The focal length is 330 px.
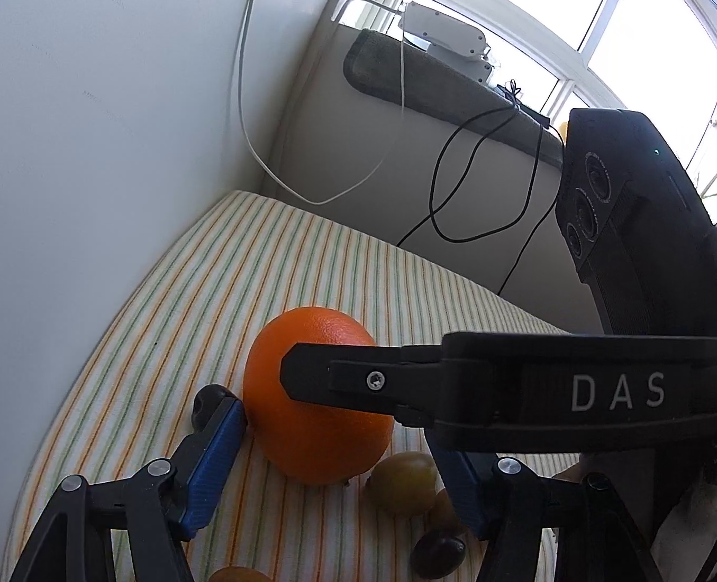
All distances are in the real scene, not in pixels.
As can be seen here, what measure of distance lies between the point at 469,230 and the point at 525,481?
1.324 feet

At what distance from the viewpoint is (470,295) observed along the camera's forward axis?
30.2cm

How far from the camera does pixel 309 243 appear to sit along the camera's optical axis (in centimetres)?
25.5

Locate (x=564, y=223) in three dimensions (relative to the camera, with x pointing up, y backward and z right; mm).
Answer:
(26, -101, 76)

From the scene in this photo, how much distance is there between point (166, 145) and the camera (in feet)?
0.454

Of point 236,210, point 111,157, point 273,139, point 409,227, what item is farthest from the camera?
point 409,227

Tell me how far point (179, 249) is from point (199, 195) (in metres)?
0.048

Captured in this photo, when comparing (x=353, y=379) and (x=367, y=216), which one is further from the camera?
(x=367, y=216)

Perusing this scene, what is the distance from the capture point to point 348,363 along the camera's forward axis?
0.086 metres

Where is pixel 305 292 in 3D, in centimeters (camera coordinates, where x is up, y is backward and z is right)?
(-0.1, -21.5, -3.5)

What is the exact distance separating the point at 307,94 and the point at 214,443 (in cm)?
39.2

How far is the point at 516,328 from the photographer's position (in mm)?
302

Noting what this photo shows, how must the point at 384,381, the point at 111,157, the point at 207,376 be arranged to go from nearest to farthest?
1. the point at 384,381
2. the point at 111,157
3. the point at 207,376

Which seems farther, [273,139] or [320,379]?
[273,139]

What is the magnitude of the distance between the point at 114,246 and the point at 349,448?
0.464 ft

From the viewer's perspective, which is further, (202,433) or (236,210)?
(236,210)

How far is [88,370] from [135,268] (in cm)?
6.6

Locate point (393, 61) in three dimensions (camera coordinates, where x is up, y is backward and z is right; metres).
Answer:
(0.272, -0.312, 0.046)

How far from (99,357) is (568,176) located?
21.4 cm

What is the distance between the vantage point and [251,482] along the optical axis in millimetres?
116

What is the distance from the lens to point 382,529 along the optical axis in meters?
0.121

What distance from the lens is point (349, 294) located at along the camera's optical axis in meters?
0.232

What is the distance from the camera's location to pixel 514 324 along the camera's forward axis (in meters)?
0.303
